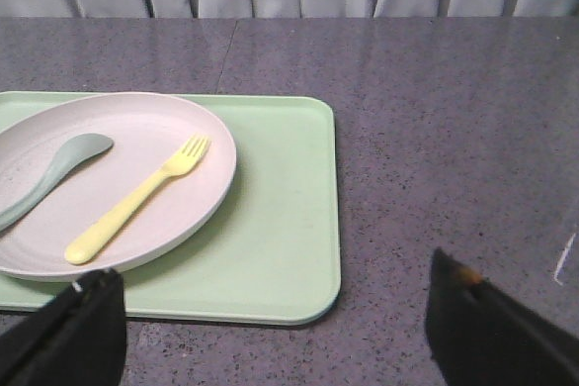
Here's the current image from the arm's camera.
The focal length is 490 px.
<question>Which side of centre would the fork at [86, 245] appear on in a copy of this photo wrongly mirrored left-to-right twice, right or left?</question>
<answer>left</answer>
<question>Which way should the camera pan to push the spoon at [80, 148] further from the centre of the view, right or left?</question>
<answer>right</answer>
